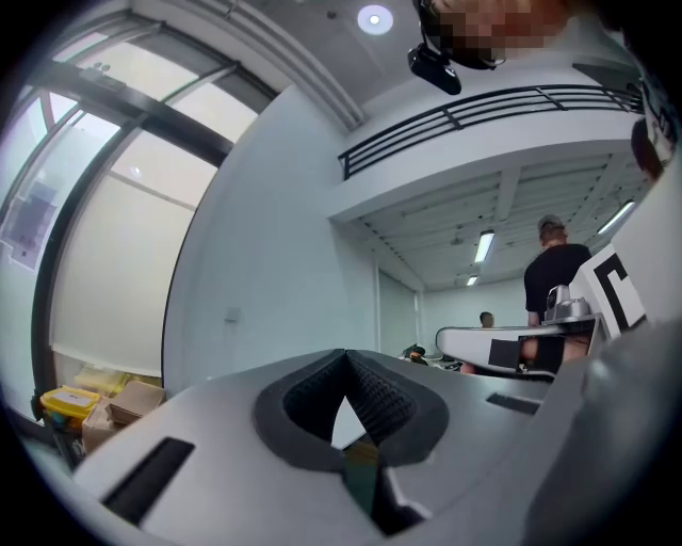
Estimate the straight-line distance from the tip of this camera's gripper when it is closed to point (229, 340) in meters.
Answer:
1.036

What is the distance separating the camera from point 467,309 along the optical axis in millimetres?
4682

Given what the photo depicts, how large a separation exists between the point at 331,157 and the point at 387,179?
113.0 centimetres

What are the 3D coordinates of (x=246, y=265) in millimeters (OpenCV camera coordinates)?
(-630, -43, 966)

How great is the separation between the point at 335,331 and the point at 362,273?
929 millimetres

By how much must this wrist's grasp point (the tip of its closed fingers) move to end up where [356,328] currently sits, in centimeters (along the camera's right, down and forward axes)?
(16.2, 64.8, 177.8)

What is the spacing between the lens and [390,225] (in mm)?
2305

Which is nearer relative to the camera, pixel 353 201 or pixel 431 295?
pixel 353 201

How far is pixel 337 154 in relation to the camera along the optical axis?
2.159 metres

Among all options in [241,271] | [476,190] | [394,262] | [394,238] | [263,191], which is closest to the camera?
[241,271]

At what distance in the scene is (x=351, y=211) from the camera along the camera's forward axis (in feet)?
5.513

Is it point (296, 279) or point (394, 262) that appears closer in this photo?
point (296, 279)

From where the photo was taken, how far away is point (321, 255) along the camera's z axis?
1.572m

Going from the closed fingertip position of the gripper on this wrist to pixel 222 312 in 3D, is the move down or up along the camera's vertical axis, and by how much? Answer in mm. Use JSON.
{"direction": "down", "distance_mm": 190}

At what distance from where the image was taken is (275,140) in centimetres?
123.7

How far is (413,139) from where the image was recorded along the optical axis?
1.521m

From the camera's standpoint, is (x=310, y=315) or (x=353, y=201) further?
(x=353, y=201)

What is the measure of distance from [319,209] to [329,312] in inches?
42.70

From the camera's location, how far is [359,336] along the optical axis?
6.299 feet

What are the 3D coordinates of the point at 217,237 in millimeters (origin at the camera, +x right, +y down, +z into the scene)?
(-760, -209, 827)

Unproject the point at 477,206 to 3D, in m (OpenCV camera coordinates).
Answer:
(1.801, -0.868, 1.680)

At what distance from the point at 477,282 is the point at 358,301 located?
5054 millimetres

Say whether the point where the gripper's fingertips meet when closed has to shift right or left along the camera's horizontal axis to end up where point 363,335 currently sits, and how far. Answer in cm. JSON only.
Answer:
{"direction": "right", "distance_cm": 27.1}

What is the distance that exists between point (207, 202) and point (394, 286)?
371.7 cm

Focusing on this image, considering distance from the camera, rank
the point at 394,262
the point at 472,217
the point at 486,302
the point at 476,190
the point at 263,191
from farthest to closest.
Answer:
the point at 486,302 > the point at 394,262 > the point at 472,217 > the point at 476,190 > the point at 263,191

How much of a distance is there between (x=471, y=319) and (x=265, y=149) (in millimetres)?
6698

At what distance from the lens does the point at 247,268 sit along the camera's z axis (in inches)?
38.18
